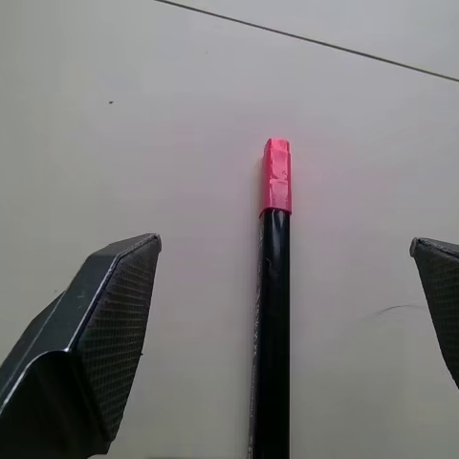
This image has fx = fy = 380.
grip width for the pink-red cap:
1.1 centimetres
depth order the pink-red cap vs the marker - farther:
The pink-red cap
